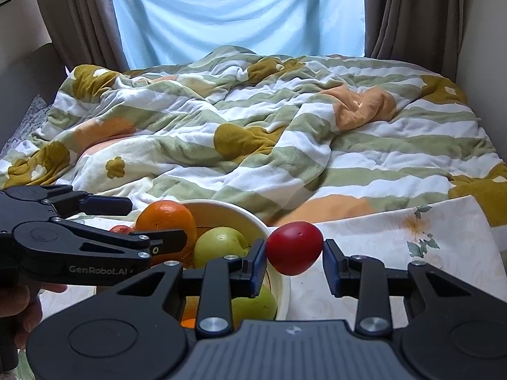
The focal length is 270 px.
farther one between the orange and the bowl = the bowl
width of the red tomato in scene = 3 centimetres
